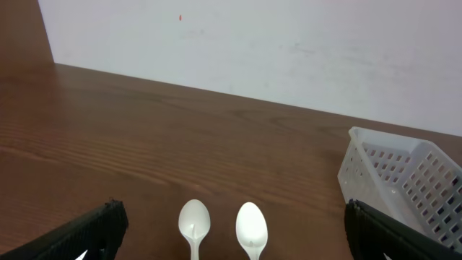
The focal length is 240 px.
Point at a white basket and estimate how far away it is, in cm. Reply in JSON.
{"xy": [400, 175], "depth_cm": 37.8}
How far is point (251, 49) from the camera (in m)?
0.55
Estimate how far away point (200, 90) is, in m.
0.62
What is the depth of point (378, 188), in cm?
26.1
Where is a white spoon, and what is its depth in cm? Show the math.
Location: (195, 217)
Edge pixels: (180, 229), (208, 229)
Apparent size = 208 - 180 = 28 px
Actual size ~ 3.3 cm
Depth = focal length * actual size / apparent size = 240 * 3.3 / 28 = 28.3 cm
